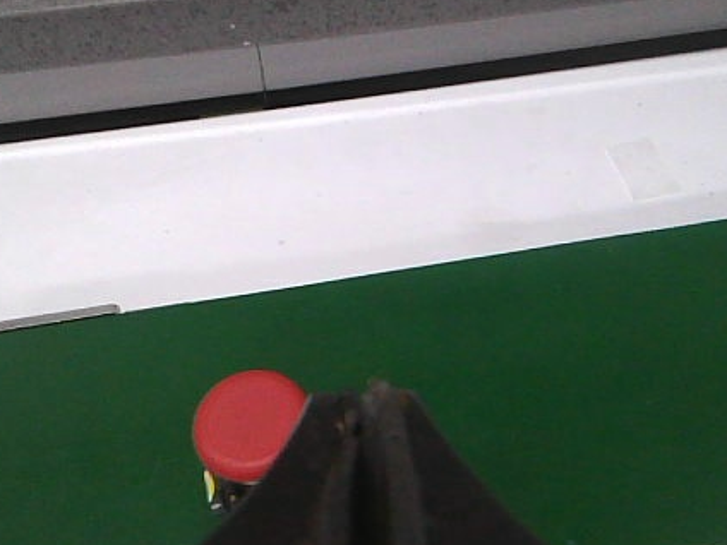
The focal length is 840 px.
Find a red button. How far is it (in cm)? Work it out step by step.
Pixel: (246, 420)
Endpoints: (211, 470), (276, 373)
Size in the image = √((276 - 211)² + (470 - 373)²) = 117 px
Physical size ≈ 3.8 cm
Distance = focal length · physical size / size in the image = 840 · 3.8 / 117 = 27.3 cm
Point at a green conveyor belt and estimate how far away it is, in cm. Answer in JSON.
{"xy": [657, 391], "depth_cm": 34.8}
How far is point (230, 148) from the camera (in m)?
0.545
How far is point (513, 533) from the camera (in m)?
0.079
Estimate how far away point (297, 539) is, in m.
0.077
